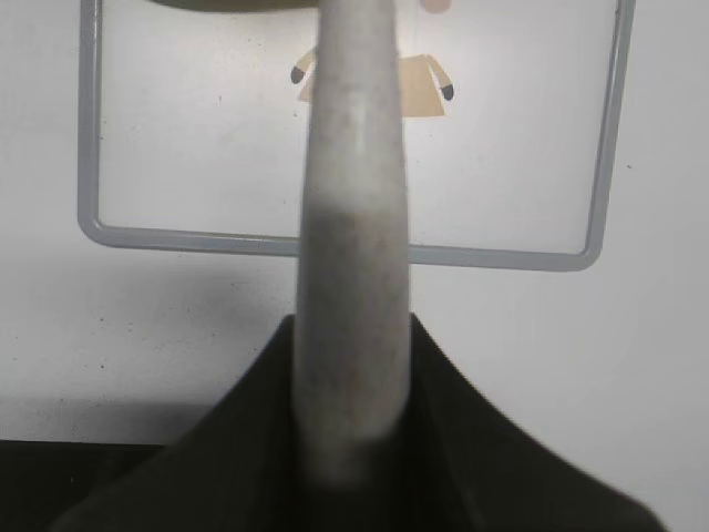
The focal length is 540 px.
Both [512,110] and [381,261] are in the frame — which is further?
[512,110]

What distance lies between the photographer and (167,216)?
0.222m

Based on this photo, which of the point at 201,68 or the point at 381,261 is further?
the point at 201,68

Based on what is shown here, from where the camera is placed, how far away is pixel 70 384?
0.232 metres

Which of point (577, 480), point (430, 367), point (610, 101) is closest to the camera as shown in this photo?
point (577, 480)

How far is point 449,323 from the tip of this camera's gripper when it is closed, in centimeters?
13.6

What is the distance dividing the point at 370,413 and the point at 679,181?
230 millimetres

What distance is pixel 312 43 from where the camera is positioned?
8.61 inches

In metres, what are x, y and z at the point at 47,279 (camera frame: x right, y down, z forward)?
(-0.127, 0.014, 0.224)

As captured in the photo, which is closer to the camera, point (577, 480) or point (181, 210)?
point (577, 480)

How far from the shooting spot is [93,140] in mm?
214

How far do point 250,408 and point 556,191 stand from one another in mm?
197

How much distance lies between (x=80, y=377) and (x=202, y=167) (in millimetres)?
103

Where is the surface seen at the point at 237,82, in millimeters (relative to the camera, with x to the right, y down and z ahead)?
(-48, -65, 218)

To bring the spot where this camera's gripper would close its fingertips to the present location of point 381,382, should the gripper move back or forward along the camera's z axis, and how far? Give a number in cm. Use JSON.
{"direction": "back", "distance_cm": 4.2}

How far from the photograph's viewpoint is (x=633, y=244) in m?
0.252

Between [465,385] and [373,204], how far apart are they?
35 millimetres

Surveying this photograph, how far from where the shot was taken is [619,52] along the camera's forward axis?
235 millimetres

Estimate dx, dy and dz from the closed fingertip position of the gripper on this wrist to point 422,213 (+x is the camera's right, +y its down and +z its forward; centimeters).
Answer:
(3.0, -3.9, 11.4)

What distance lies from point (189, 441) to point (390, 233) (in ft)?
0.129

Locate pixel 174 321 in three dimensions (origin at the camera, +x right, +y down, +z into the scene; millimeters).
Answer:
(-78, 33, 234)

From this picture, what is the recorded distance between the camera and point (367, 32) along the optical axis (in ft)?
0.263

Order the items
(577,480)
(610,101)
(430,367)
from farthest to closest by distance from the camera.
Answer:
(610,101) > (430,367) > (577,480)

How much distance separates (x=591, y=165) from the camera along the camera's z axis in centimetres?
24.1

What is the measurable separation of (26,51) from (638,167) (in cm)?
26.0

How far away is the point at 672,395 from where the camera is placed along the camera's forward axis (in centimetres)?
26.6

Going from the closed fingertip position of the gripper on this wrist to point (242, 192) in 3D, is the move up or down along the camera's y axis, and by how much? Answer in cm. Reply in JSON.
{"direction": "up", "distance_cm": 4.7}
